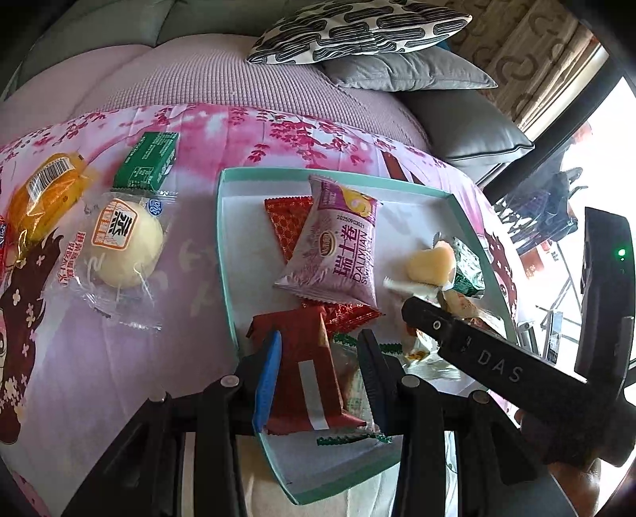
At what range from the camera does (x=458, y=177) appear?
39.4cm

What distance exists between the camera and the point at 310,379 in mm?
118

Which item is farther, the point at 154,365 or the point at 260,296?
the point at 260,296

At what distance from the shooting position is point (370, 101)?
15.22 inches

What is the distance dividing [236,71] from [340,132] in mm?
219

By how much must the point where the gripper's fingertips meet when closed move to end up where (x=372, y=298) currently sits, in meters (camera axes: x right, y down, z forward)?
(0.036, -0.019, 0.022)

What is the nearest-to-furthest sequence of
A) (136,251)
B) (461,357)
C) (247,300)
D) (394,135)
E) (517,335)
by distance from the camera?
(461,357) → (136,251) → (247,300) → (517,335) → (394,135)

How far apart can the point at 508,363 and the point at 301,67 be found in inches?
20.66

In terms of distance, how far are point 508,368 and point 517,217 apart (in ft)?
4.68

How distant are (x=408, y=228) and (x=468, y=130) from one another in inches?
14.77

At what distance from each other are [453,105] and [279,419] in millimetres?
639

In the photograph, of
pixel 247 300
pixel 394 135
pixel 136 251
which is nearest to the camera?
pixel 136 251

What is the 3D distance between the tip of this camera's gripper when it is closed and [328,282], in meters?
0.03

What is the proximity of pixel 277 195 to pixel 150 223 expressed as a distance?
11.1 cm

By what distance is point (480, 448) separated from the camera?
43mm

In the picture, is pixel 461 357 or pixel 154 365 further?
pixel 154 365

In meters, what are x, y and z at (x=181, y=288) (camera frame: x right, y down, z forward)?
(-0.092, 0.010, 0.147)

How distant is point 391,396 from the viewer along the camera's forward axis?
7.3 centimetres

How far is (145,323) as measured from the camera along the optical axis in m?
0.13

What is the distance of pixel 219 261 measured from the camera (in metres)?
0.14

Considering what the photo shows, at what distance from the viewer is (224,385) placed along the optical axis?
0.07 meters

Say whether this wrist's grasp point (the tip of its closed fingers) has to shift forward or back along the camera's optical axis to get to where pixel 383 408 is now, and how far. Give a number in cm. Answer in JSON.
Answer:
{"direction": "back", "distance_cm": 6.1}

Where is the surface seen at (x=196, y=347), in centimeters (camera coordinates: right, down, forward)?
(-7.6, 4.7, 13.6)

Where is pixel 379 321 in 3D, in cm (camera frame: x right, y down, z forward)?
(4.9, 3.7, 18.3)

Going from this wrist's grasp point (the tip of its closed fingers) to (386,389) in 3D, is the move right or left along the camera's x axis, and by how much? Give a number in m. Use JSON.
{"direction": "right", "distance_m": 0.024}

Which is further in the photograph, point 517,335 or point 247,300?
point 517,335

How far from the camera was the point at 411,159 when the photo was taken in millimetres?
336
